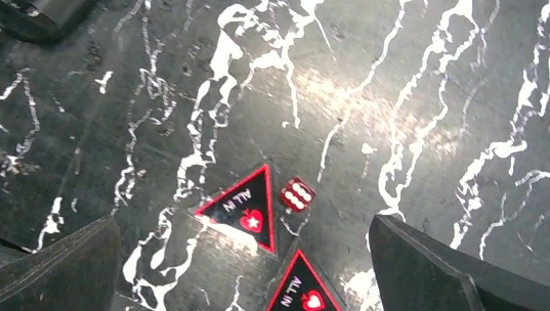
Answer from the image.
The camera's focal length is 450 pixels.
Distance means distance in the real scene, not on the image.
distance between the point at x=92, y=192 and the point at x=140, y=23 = 12.1 centimetres
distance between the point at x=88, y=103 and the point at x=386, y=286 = 24.4 centimetres
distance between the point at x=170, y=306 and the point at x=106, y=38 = 19.0 centimetres
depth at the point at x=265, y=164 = 29.8 centimetres
